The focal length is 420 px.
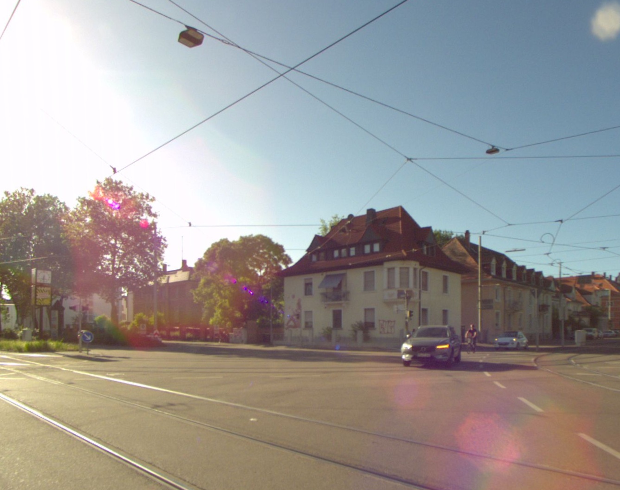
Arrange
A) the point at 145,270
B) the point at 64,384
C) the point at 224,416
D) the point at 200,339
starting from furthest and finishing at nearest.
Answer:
the point at 200,339 → the point at 145,270 → the point at 64,384 → the point at 224,416

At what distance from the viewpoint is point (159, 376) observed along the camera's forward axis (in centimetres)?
1390

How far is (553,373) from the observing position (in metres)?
15.4

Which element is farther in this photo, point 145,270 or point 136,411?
point 145,270

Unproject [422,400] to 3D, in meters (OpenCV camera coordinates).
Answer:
(2.57, 3.48, 9.11)

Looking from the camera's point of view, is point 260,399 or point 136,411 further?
point 260,399

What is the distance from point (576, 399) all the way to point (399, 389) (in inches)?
162

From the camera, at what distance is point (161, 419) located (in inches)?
288

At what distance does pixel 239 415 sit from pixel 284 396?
210 cm

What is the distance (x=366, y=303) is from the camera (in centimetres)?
3775

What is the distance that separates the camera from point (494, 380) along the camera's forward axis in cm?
1301

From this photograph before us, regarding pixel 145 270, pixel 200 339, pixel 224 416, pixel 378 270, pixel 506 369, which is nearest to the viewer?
pixel 224 416

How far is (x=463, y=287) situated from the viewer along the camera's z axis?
50.9m

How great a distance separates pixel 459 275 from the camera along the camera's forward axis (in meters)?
42.9

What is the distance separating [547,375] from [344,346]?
22923 millimetres

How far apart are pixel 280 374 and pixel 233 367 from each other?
3199 mm

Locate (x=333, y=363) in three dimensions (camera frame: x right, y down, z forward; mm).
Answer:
(1169, 5683, 19754)

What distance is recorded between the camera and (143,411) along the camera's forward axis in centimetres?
801

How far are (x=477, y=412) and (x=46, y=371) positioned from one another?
15.4 m

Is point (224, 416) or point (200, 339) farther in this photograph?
point (200, 339)

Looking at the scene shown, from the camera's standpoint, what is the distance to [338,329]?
3957cm

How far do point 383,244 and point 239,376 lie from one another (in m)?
27.1

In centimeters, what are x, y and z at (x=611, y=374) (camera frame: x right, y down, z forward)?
(1111, 471, 1499)
